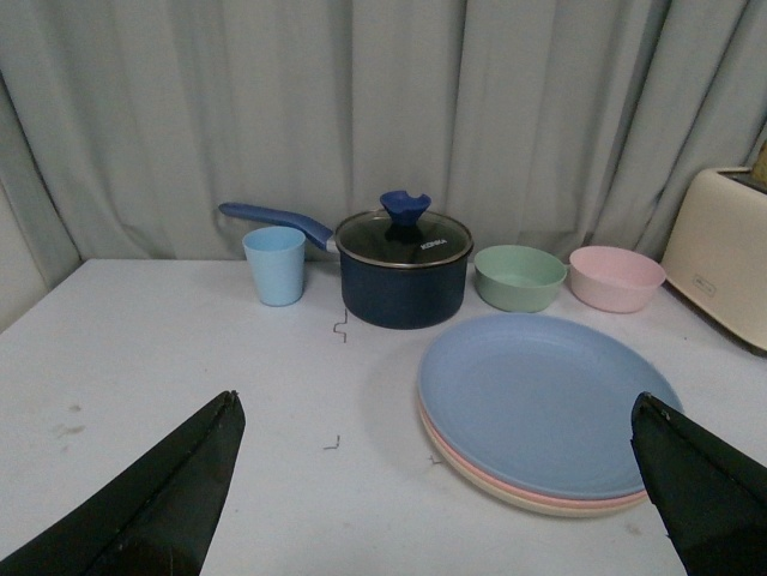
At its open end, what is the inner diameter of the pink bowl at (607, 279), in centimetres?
11.2

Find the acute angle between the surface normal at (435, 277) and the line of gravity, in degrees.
84

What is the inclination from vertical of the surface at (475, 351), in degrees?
58

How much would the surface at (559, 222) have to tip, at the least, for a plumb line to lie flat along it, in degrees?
4

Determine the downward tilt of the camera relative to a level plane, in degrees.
29

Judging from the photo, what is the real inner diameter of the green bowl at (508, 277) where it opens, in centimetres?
11.0

